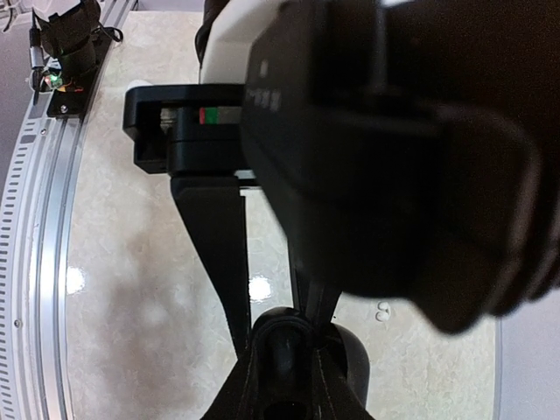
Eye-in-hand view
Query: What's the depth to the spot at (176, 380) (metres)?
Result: about 0.304 metres
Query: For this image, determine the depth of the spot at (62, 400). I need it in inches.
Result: about 9.9 inches
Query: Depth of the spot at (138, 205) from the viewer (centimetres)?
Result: about 35.4 centimetres
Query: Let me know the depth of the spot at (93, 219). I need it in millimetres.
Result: about 332 millimetres
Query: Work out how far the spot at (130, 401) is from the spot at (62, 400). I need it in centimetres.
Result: about 9.8 centimetres
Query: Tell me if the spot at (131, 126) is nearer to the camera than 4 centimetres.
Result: no
